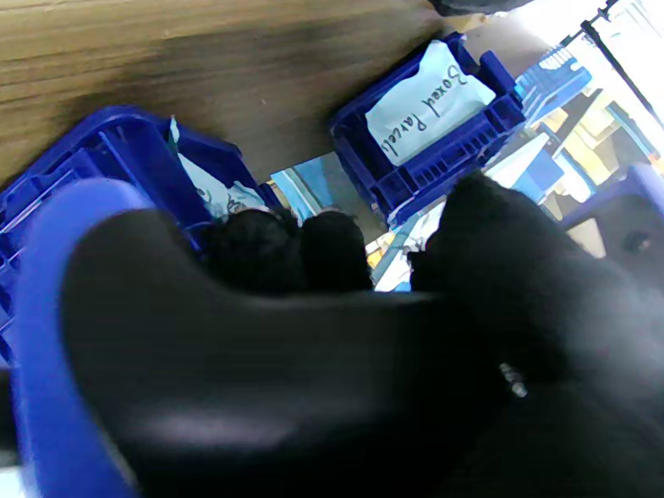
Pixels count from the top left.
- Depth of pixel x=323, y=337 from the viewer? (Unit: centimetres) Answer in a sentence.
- That's 7.8 cm.
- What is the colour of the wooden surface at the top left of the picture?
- Light brown
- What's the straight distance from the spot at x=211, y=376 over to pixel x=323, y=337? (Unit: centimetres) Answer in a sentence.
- They're about 1.9 cm apart.
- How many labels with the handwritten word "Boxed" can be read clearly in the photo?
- There is one such clearly readable label.
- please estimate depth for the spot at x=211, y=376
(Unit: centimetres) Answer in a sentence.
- It's 7.1 cm away.
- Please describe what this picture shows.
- The picture shows blue plastic containers with handwritten paper labels near a wooden surface, with large, blurred black gripper parts in the foreground and a bright, cluttered area on the right.
